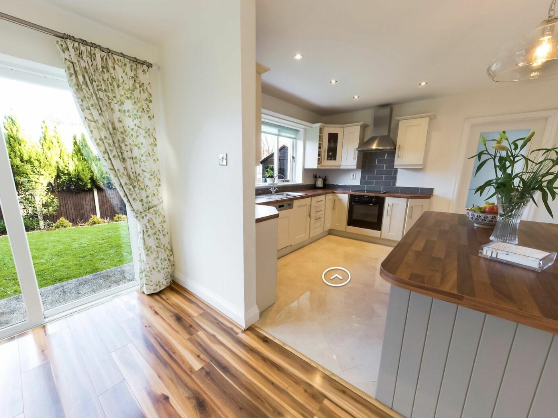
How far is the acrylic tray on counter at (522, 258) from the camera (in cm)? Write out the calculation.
Endpoints: (481, 248), (553, 263)
Physical size ≈ 34.0 cm
Size in the image = √((553 - 481)² + (263 - 248)²) = 74 px
Focal length ≈ 220 px
Depth = focal length × physical size / size in the image = 220 × 34.0 / 74 = 101.1 cm
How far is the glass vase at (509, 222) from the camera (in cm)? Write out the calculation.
Endpoints: (512, 199), (504, 242)
Physical size ≈ 24.4 cm
Size in the image = √((512 - 504)² + (242 - 199)²) = 44 px
Depth = focal length × physical size / size in the image = 220 × 24.4 / 44 = 122.0 cm
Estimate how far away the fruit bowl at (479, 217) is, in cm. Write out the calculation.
Endpoints: (465, 214), (497, 220)
Physical size ≈ 23.5 cm
Size in the image = √((497 - 465)² + (220 - 214)²) = 33 px
Depth = focal length × physical size / size in the image = 220 × 23.5 / 33 = 156.7 cm
